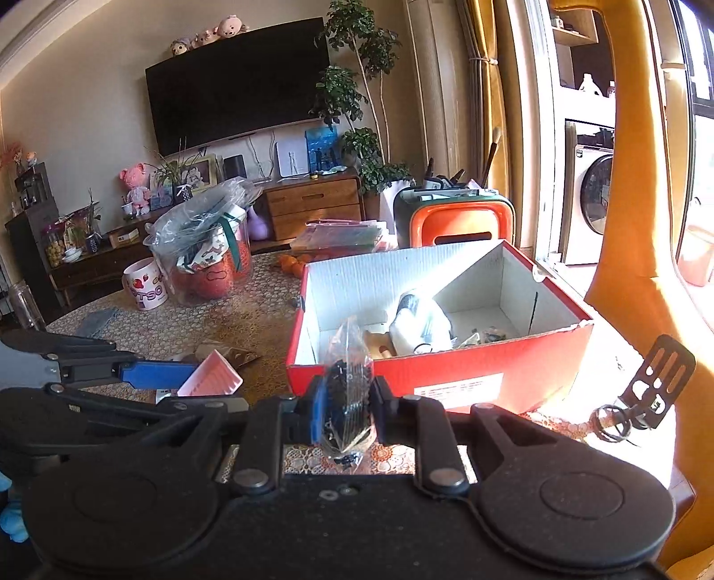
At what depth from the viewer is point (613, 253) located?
0.523 meters

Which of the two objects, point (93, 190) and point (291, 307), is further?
point (93, 190)

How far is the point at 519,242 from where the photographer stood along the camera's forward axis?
1.604m

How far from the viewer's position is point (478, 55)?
1186 mm

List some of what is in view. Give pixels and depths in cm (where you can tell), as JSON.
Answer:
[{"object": "black clip", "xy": [656, 379]}, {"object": "mug", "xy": [147, 285], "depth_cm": 61.9}]

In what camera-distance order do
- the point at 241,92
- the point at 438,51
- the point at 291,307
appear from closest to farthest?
the point at 291,307, the point at 438,51, the point at 241,92

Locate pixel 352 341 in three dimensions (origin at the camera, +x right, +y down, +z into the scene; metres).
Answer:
(0.001, 0.014, 0.127)

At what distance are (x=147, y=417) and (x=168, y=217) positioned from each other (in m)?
0.589

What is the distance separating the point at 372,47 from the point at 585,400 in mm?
1892

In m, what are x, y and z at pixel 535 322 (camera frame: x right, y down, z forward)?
(0.225, 0.022, 0.360)

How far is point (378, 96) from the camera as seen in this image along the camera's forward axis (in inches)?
64.50

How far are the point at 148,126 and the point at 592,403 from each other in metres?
2.580

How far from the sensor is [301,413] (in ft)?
0.316

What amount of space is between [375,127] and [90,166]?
2.146 meters

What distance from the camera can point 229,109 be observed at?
1697mm

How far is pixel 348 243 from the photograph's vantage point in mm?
668

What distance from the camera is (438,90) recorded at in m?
1.420

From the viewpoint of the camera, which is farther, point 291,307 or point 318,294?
point 291,307
